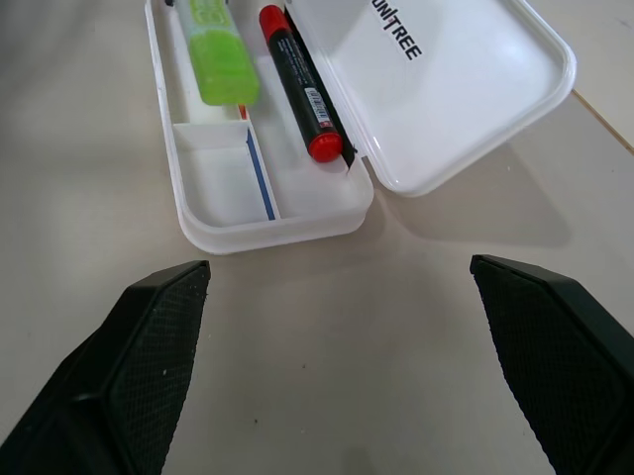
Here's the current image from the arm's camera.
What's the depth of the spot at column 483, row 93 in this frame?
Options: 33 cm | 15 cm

15 cm

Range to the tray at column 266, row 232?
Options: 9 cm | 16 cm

16 cm

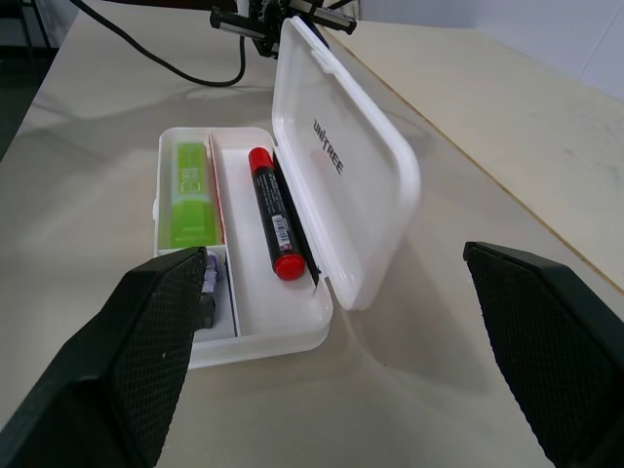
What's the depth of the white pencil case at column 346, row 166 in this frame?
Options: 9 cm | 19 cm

19 cm

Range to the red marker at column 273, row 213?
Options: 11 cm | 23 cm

23 cm

